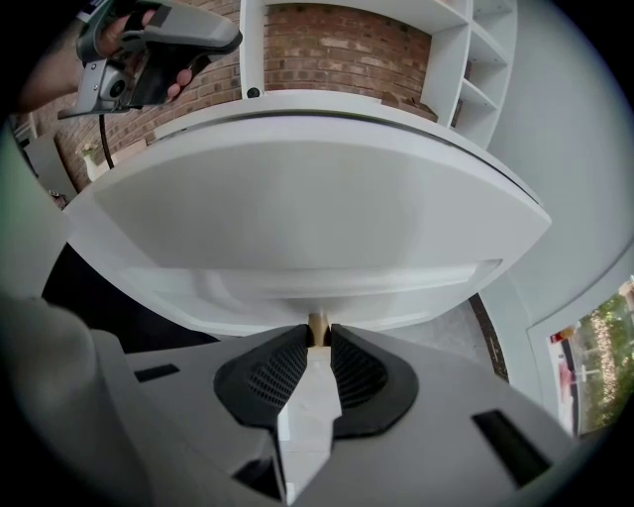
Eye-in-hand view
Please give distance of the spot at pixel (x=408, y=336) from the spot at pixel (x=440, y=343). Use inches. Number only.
9.3
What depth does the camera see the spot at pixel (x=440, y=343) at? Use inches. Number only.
23.5
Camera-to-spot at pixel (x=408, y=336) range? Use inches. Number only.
23.8
